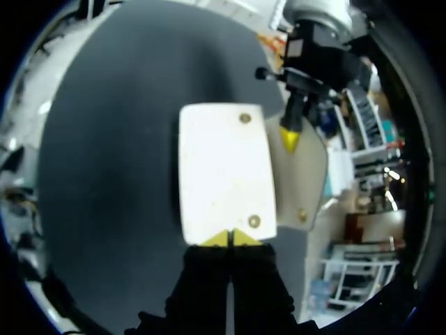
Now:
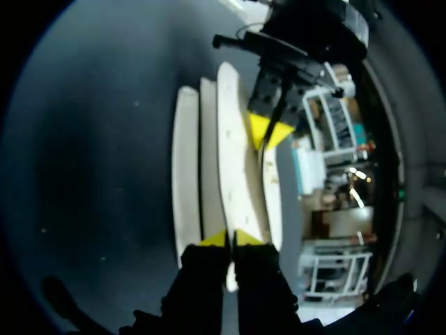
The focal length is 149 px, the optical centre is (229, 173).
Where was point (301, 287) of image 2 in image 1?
[325, 294]
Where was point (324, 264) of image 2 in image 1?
[352, 270]
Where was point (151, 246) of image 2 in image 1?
[150, 207]
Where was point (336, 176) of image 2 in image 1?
[373, 177]
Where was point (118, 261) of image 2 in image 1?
[130, 213]
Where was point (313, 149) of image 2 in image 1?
[344, 148]
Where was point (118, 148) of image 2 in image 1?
[136, 155]
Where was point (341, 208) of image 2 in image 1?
[376, 211]
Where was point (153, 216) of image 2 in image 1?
[153, 191]
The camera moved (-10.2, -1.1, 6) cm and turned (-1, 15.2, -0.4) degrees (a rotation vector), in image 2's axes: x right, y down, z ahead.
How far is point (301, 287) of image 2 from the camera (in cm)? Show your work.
In image 1: (325, 294)
Lens distortion: too large to triangulate
Estimated depth: about 232.6 cm
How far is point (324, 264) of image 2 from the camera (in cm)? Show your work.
In image 1: (352, 270)
Lens distortion: too large to triangulate
Estimated depth: about 229.2 cm
